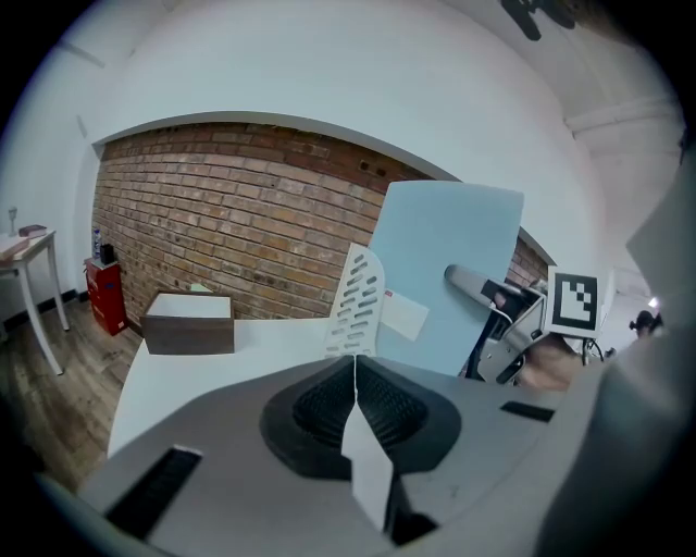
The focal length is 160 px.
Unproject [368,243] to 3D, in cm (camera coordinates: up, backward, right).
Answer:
(14.3, -68.0, 7.0)

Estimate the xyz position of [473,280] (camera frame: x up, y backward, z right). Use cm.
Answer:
(-0.4, -16.8, 14.4)

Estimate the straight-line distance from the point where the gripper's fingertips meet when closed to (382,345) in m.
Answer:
0.17

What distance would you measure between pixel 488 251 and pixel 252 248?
763 mm

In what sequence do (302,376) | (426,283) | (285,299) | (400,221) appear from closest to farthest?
(302,376) < (426,283) < (400,221) < (285,299)

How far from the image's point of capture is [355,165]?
0.59 metres

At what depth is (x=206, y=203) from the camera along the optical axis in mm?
561

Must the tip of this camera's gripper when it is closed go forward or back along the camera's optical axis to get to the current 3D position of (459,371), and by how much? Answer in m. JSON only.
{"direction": "forward", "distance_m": 0.062}

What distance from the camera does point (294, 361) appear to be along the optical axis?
14.20 inches

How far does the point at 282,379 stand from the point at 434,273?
0.22 meters

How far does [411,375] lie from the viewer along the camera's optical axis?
7.7 centimetres

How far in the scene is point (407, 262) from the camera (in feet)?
0.82

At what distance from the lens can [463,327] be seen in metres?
0.18

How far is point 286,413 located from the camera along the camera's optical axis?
47 mm

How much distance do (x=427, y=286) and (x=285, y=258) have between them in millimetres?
593

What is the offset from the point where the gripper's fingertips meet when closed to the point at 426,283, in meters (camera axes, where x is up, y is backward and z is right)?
(0.044, -0.115, 0.101)

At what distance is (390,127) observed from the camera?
1.451 feet

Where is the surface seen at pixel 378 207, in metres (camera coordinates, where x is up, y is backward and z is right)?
(0.290, -0.646, 0.115)

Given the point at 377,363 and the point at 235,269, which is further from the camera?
the point at 235,269

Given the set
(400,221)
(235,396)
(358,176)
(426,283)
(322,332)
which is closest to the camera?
(235,396)

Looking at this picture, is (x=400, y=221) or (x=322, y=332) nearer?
(x=400, y=221)

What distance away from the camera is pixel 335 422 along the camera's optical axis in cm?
7.8

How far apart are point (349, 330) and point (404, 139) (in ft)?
2.06

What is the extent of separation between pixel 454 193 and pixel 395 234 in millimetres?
115

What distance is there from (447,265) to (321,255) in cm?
53.7

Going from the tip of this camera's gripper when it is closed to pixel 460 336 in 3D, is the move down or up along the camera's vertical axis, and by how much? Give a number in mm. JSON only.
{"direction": "down", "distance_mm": 25}

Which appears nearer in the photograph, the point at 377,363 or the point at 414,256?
the point at 377,363
